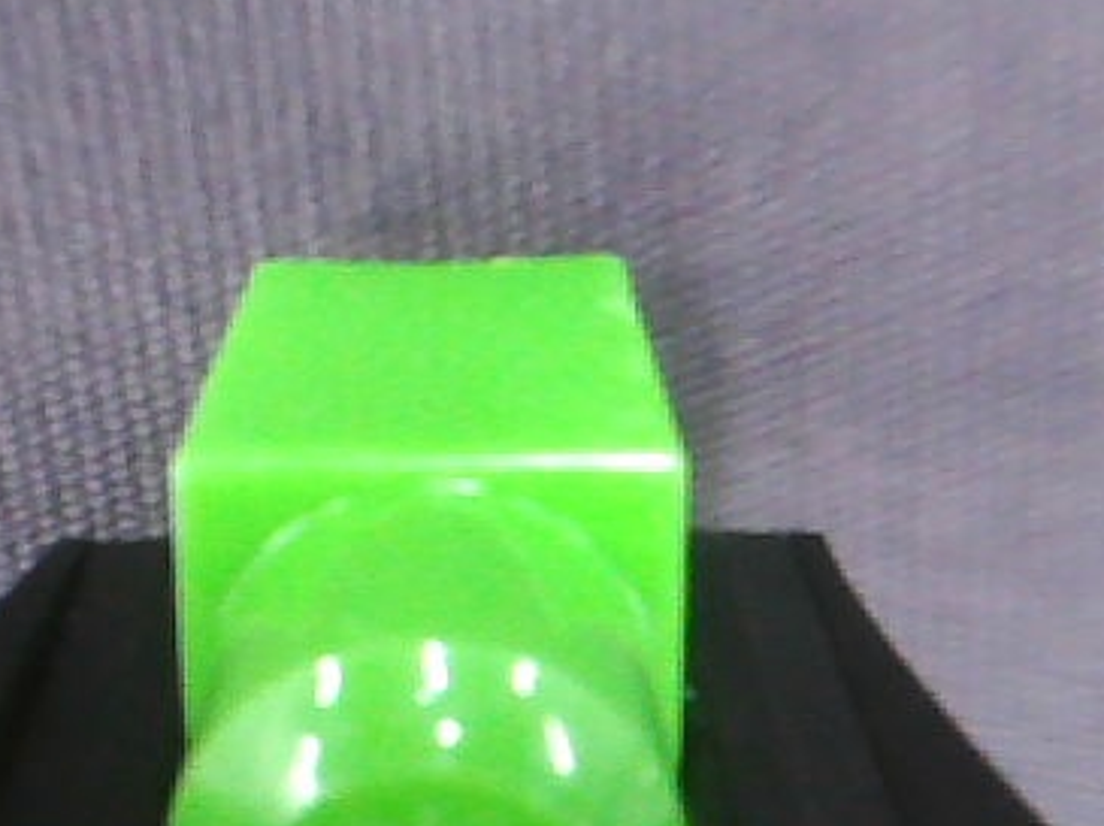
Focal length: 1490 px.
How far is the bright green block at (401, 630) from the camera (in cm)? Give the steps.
Real span ≈ 2.9 cm
Endpoints: (182, 630), (682, 630)
Apparent span = 682 - 182 = 500 px
Depth = focal length × real span / apparent span = 1490 × 2.9 / 500 = 8.6 cm
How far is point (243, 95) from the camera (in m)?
0.14
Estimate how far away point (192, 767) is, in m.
0.08
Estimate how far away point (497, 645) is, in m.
0.08
